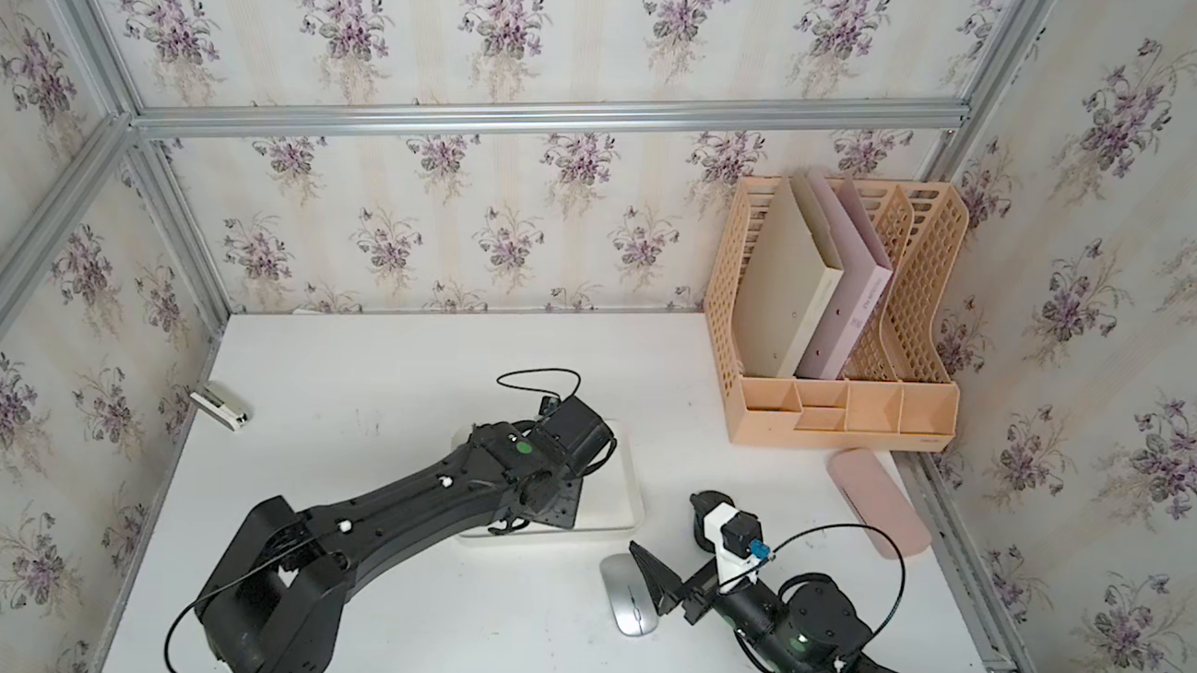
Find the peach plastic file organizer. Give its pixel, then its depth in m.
(896, 388), 1.015 m
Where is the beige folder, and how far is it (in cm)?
(786, 279), 101.8 cm
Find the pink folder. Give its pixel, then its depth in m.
(863, 281), 0.882 m
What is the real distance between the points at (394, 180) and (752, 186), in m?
0.570
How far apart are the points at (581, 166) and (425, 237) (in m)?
0.291
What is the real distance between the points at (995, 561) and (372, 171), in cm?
108.9
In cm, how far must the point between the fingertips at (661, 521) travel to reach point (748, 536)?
14.4
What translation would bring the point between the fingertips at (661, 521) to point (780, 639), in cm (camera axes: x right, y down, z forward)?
8.4, 8.2, -13.2
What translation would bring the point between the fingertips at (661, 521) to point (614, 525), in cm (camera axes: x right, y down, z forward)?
-2.7, 4.6, 18.9
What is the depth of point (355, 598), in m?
0.501
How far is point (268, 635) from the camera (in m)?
0.455
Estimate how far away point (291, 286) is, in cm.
122.1
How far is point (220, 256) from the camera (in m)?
1.175
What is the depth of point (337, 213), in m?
1.124
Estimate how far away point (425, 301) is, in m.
1.250
